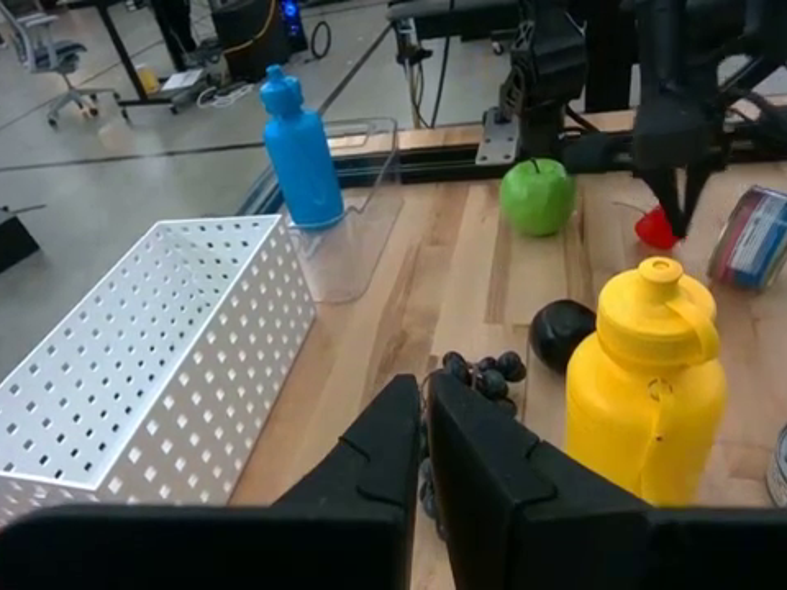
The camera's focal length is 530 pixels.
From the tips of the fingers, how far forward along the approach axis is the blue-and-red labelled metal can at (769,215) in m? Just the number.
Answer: 0.317
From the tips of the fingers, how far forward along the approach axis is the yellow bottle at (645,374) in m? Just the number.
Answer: 0.116
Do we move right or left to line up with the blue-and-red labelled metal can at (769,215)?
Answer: right
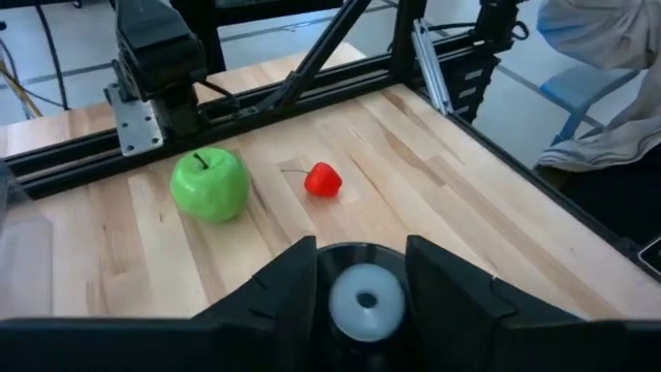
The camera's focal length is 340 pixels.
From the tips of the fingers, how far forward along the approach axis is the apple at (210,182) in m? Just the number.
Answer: 0.220
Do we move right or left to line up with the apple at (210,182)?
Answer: left
